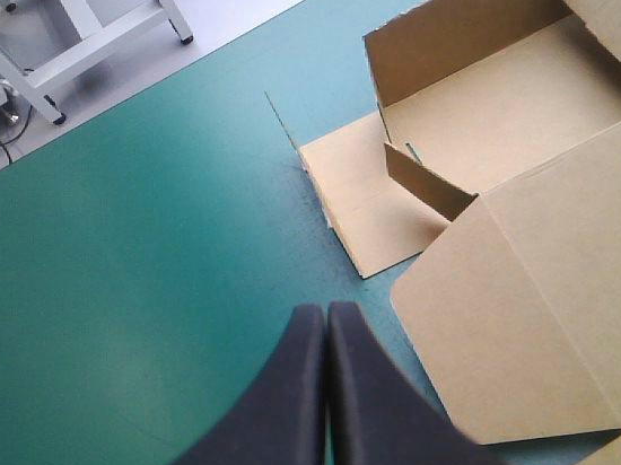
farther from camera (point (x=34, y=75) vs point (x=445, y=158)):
Point (x=34, y=75).
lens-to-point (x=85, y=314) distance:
58.3 centimetres.
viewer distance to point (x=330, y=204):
56.1 centimetres.
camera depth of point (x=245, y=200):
59.7 centimetres.
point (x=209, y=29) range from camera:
217.9 centimetres.
